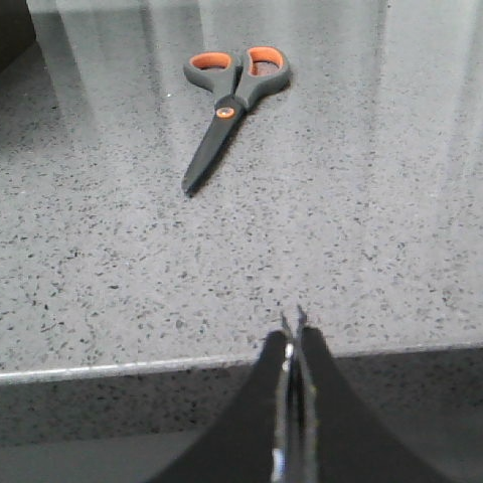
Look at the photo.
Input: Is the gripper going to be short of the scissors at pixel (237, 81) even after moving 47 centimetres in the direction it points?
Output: No
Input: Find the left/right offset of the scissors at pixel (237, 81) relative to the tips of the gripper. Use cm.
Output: 3.7 to the left
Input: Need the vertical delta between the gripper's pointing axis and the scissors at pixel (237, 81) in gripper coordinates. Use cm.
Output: 4.8 up
